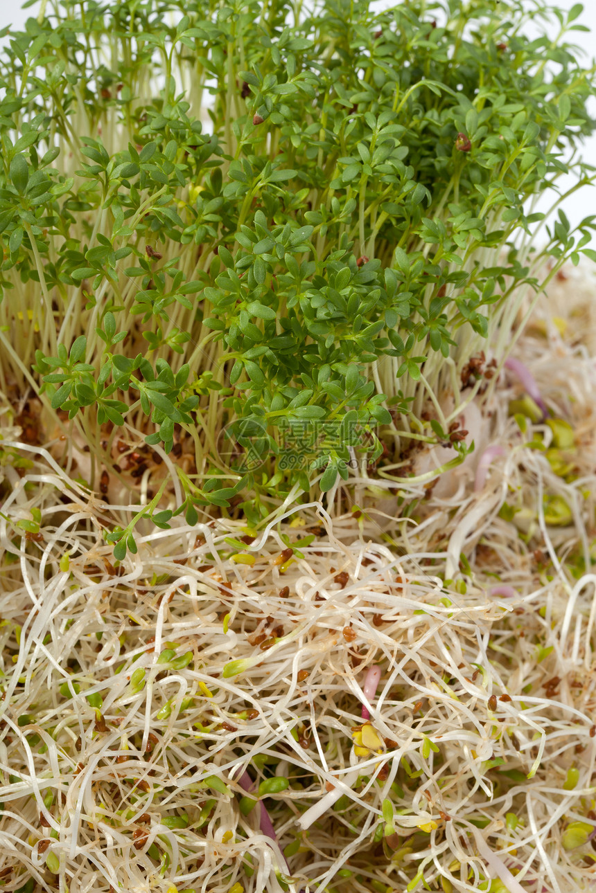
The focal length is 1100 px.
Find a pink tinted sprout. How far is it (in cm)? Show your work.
Pixel: (527, 381)
Edge pixels: (510, 356), (547, 412)
Size in pixels = √((547 - 510)² + (412 - 356)²) = 67 px
Real size ≈ 1.2 cm
Distance = focal length × real size / size in pixels = 1100 × 1.2 / 67 = 19.7 cm
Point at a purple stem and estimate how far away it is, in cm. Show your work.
Pixel: (263, 812)
Edge pixels: (242, 772), (290, 872)
Size in pixels = √((290 - 242)² + (872 - 772)²) = 111 px
Real size ≈ 1.4 cm
Distance = focal length × real size / size in pixels = 1100 × 1.4 / 111 = 13.9 cm
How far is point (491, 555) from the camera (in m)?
0.173
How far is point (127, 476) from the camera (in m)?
0.156
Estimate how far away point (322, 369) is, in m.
0.131
